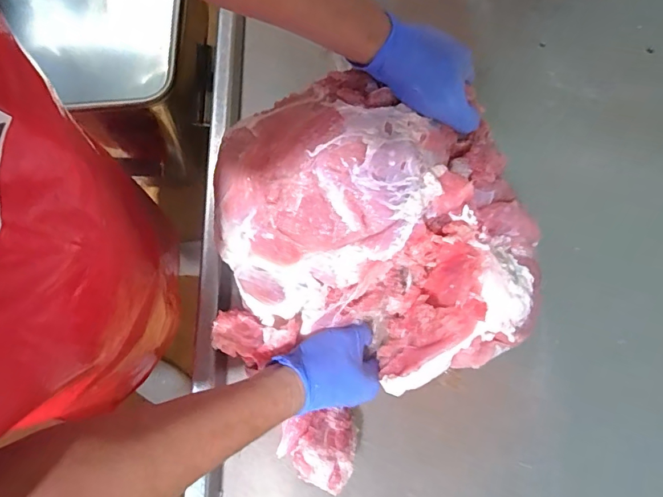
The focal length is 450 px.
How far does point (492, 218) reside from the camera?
1.559ft

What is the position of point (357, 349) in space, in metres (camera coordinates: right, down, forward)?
(0.024, 0.097, 0.437)

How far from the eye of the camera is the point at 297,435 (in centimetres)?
52.1

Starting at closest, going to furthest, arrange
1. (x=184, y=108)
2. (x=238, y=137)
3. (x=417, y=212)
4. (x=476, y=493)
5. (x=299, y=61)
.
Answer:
1. (x=417, y=212)
2. (x=238, y=137)
3. (x=476, y=493)
4. (x=299, y=61)
5. (x=184, y=108)

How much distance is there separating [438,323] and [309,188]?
173mm

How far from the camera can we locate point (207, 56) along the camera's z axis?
128.4 cm

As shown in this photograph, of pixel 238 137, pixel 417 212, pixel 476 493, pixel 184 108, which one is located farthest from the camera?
pixel 184 108

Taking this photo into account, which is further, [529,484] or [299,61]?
[299,61]

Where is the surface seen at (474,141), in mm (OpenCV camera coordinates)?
(152, -115, 500)

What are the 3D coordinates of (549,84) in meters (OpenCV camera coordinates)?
(0.345, -0.262, 0.755)

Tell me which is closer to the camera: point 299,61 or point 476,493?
point 476,493

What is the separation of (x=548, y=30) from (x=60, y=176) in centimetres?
80.6

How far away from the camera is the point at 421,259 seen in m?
0.444

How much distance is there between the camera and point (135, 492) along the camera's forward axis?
30.8 cm

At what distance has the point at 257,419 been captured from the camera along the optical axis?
0.370 metres

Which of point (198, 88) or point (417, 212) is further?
point (198, 88)

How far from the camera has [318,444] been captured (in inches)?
20.34

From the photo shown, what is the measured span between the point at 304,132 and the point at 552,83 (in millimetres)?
525

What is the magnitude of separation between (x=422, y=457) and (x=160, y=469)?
0.370 meters

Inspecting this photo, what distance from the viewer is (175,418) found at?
342 millimetres

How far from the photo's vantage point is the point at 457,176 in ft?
1.500

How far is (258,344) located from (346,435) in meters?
0.168

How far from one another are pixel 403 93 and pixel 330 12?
110 mm
